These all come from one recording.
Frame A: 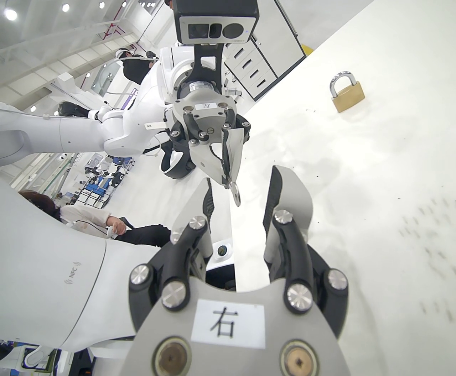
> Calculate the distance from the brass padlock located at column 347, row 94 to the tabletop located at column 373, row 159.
~126 mm
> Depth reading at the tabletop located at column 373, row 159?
~214 mm
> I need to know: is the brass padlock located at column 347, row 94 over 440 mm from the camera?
no
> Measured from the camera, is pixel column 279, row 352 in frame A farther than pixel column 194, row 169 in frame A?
no
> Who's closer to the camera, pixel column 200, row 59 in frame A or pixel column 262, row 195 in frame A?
pixel column 200, row 59 in frame A
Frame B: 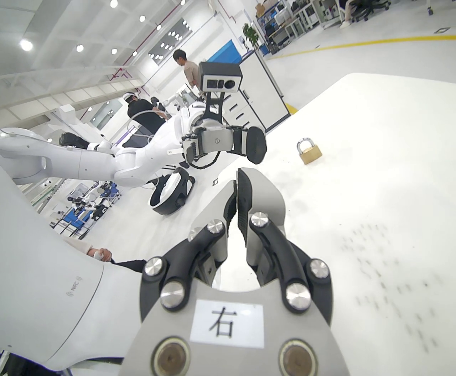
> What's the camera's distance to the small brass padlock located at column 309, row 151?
~389 mm
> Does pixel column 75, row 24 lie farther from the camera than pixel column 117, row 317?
yes
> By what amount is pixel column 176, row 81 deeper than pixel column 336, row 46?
~2988 mm
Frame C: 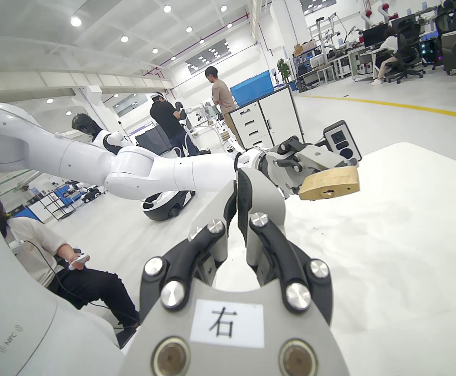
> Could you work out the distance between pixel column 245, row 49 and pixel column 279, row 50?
~1162 mm
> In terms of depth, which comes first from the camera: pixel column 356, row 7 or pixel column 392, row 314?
pixel column 392, row 314
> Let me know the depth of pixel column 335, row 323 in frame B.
~187 mm
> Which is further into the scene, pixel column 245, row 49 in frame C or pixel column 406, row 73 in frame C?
pixel column 245, row 49 in frame C
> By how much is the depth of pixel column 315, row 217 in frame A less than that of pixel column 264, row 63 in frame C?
5632 mm
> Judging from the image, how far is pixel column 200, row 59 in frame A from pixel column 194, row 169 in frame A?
~2327 mm
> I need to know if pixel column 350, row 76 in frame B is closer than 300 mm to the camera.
no
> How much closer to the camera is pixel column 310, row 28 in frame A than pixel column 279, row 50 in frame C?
3462 mm
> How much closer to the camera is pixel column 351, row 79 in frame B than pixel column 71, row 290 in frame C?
280 mm
